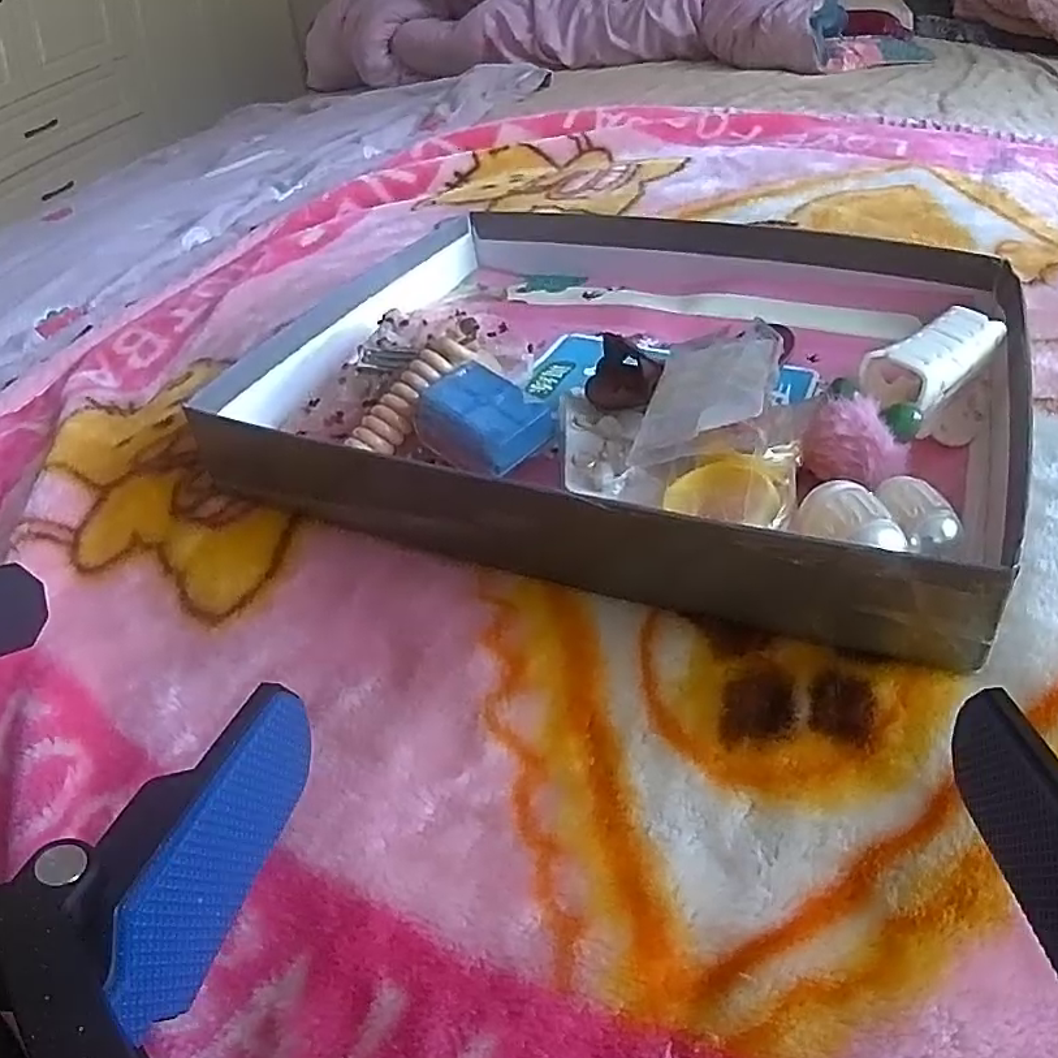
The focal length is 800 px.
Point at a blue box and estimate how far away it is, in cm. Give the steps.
Location: (475, 415)
Edges: (425, 392), (536, 453)
Apparent size = sqrt((536 - 425)^2 + (453 - 392)^2) = 127 px
Real size ≈ 4.7 cm
Depth = focal length * real size / apparent size = 800 * 4.7 / 127 = 29.6 cm
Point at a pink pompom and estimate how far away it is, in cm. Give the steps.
Location: (850, 439)
Edges: (803, 440), (898, 440)
Apparent size = 898 - 803 = 95 px
Real size ≈ 3.1 cm
Depth = focal length * real size / apparent size = 800 * 3.1 / 95 = 26.1 cm
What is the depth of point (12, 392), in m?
0.435
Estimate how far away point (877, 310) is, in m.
0.379
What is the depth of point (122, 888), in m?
0.062
